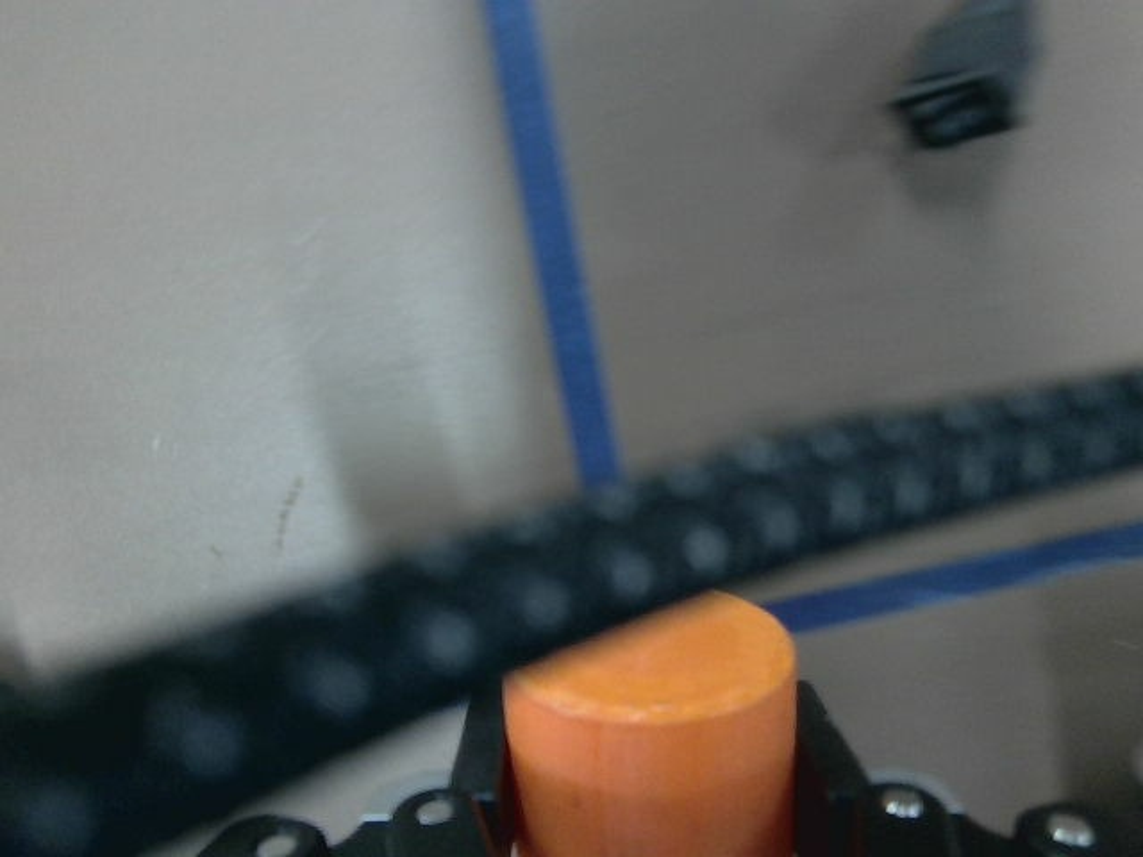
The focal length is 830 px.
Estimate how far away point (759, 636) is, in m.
0.13
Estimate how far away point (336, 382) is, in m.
0.18
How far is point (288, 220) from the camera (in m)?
0.17
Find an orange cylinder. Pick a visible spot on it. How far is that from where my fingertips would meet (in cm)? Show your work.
Where the fingertips would meet: pixel (640, 728), depth ≈ 16.0 cm
Orange cylinder: pixel (652, 732), depth ≈ 10.8 cm
Forward = object depth - fingertip depth = 10.8 - 16.0 = -5.2 cm
Right of the fingertips ≈ -0.3 cm
Down from the fingertips ≈ -1.8 cm
Distance = √(forward² + right² + down²) = √((-5.2)² + (-0.3)² + (-1.8)²) = 5.5 cm
